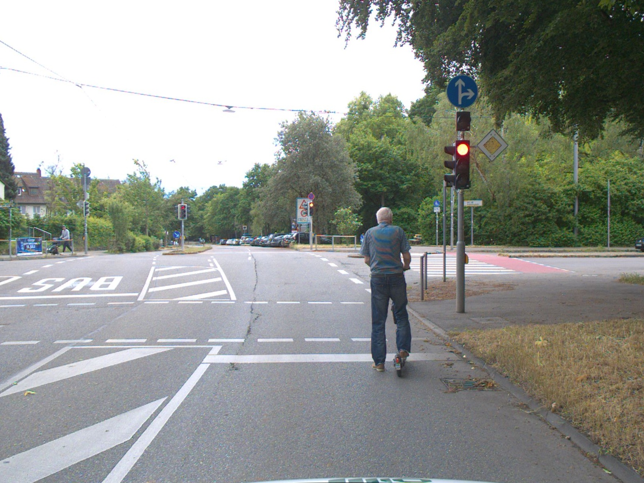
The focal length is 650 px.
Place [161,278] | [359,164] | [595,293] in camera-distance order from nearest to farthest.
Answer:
1. [595,293]
2. [161,278]
3. [359,164]

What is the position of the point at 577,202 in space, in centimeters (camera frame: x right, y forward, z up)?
(1707, 4278, 250)

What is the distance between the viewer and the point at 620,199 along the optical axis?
140 feet

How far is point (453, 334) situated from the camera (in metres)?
9.56

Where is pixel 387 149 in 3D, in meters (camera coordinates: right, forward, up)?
(6.17, 60.72, 8.24)

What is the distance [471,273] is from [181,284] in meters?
10.3

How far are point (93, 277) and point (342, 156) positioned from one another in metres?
33.1

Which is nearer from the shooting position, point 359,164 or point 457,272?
point 457,272

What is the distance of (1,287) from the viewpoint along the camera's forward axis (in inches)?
712

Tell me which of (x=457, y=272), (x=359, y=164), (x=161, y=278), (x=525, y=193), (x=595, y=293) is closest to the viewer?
(x=595, y=293)

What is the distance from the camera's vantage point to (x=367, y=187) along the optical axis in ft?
198

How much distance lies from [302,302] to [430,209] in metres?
34.3

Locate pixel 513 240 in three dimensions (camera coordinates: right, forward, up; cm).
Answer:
(1269, 4261, 8)

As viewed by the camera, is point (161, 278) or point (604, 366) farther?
point (161, 278)

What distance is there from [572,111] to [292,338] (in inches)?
458

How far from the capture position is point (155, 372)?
23.9 feet

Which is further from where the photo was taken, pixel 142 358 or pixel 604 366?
pixel 142 358

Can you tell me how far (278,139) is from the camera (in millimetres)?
54169

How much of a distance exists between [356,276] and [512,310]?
9.43 metres

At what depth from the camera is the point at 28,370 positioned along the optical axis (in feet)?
24.0

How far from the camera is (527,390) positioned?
243 inches

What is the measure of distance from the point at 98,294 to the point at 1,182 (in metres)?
65.2

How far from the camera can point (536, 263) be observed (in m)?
27.6
